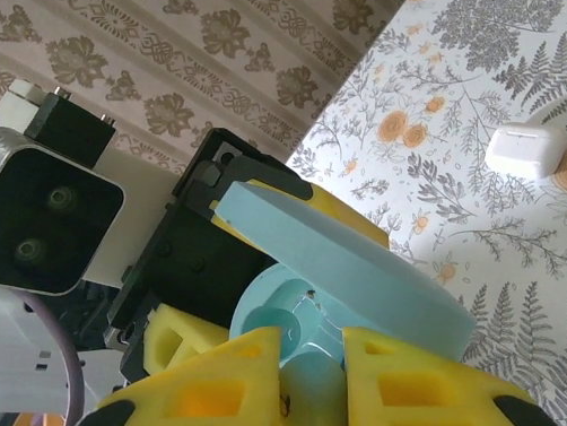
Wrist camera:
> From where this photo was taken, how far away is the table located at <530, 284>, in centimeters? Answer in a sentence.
The distance between the lens and the table located at <530, 284> is 32 cm.
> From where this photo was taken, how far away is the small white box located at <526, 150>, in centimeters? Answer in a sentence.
The distance between the lens and the small white box located at <526, 150> is 34 cm.
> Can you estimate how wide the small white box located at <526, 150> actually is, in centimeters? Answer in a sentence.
Side to side, the width of the small white box located at <526, 150> is about 6 cm.
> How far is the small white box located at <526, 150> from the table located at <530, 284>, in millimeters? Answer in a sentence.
The vector from the small white box located at <526, 150> to the table located at <530, 284> has a length of 102 mm.
